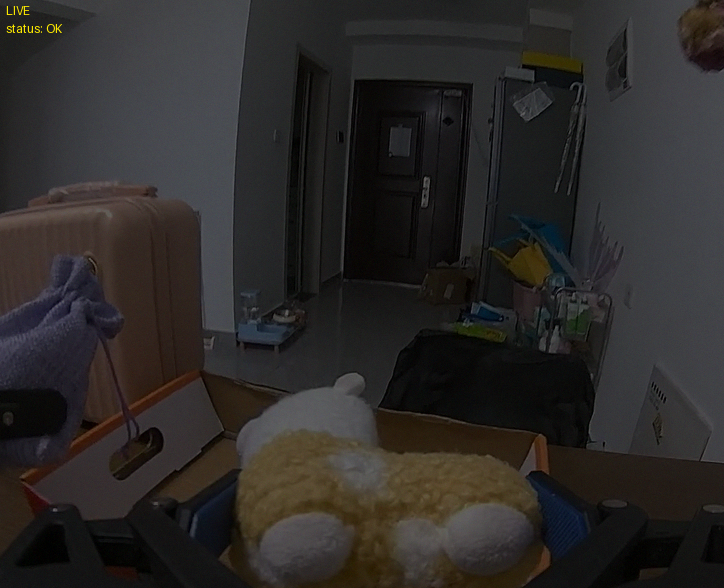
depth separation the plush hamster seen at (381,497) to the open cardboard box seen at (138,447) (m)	0.25
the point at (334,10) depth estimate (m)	3.70
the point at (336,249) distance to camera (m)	4.61
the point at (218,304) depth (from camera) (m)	2.82
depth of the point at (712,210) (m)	0.91
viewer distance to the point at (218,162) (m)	2.60
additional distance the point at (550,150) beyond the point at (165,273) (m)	2.14
